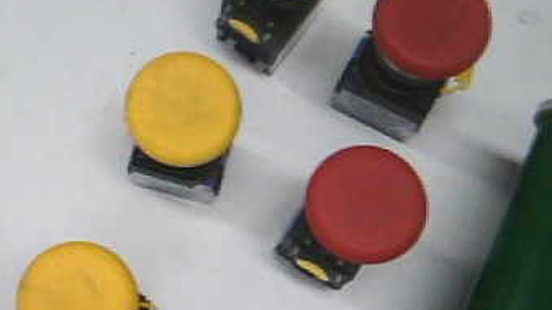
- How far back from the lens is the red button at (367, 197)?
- 253 millimeters.
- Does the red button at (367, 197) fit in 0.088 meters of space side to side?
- Yep.
